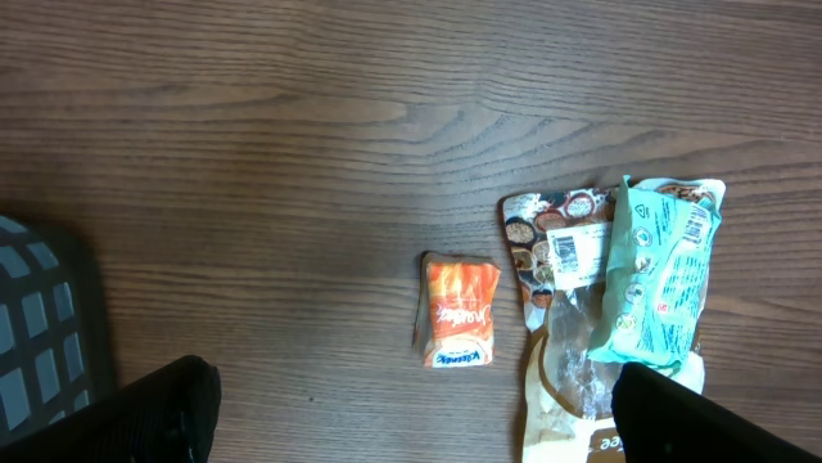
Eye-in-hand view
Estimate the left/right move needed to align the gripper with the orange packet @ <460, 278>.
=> Right 3.2 cm.
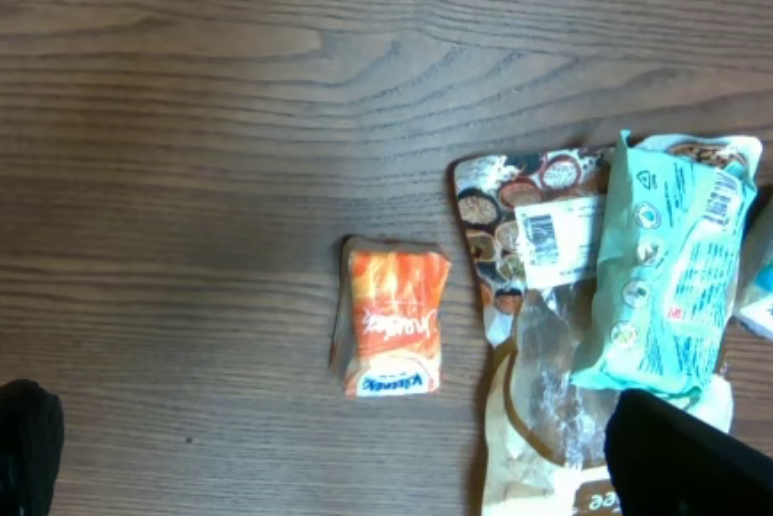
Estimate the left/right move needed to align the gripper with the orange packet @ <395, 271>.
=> Right 3.2 cm.
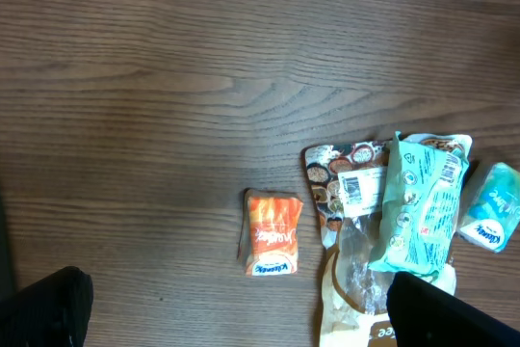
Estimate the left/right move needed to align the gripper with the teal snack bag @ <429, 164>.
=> Right 16.4 cm.
